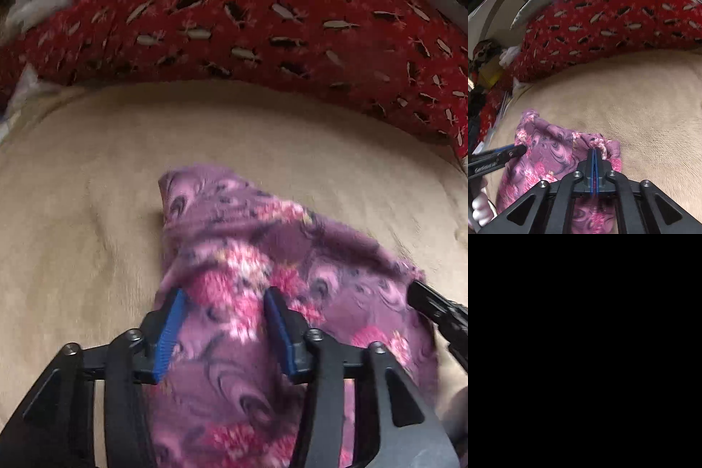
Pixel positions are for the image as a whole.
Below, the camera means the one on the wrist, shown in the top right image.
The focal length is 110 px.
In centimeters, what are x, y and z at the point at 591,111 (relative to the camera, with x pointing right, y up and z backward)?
(1.0, 0.8, -16.5)

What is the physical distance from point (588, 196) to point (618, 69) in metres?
0.22

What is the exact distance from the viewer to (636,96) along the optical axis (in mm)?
143

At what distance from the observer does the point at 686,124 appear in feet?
0.28

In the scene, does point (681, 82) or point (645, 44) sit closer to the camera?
point (681, 82)

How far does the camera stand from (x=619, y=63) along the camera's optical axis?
22.5 cm

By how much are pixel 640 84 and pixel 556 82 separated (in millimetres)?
255

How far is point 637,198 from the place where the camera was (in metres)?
0.05

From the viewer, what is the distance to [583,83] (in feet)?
0.77

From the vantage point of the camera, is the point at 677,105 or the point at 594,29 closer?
the point at 677,105

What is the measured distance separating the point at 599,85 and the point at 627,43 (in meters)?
0.21

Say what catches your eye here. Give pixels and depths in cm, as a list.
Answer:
- purple floral garment (548, 149): 13.3 cm

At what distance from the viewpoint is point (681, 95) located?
0.11 metres

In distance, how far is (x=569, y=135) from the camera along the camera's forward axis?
0.12m

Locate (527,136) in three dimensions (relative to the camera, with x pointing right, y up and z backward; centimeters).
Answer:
(-10.1, -3.3, -17.3)

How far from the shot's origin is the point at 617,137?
12.3cm

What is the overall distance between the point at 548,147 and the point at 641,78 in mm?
178

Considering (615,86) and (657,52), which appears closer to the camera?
(615,86)
